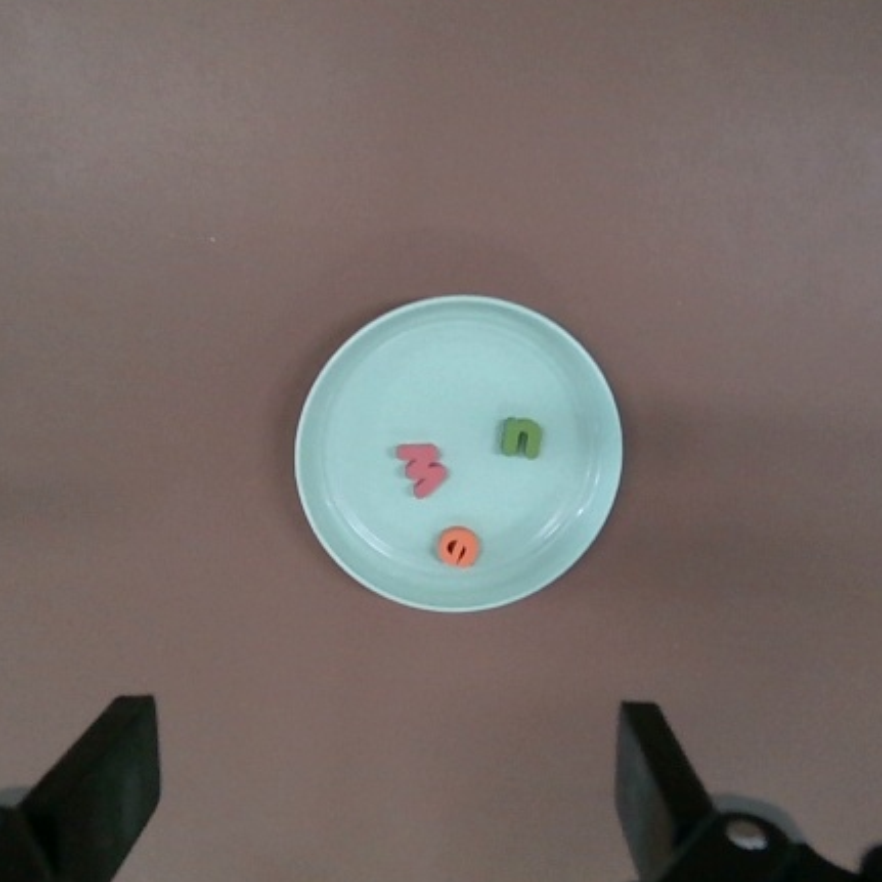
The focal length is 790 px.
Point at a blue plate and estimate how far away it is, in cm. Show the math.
Location: (434, 371)
Opposite edges: (295, 454), (621, 454)
Size in pixels = 621 - 295 = 326 px
Physical size: about 19.7 cm
Distance = focal length * physical size / size in pixels = 790 * 19.7 / 326 = 47.7 cm
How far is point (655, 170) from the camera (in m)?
0.468
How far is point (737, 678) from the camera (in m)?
0.554
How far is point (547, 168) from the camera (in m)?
0.464
